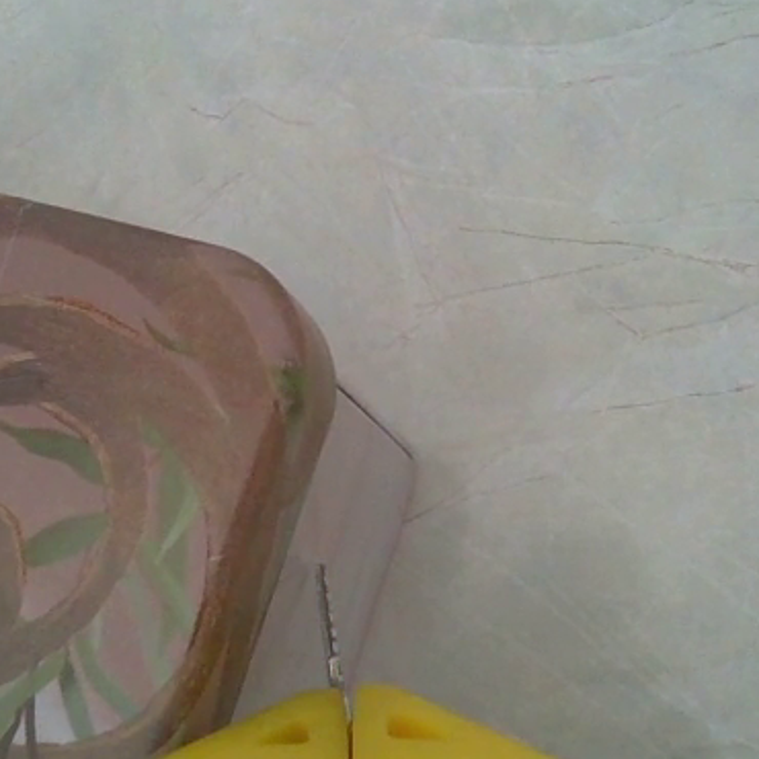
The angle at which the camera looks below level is 71 degrees.
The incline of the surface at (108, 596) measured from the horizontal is 9 degrees.
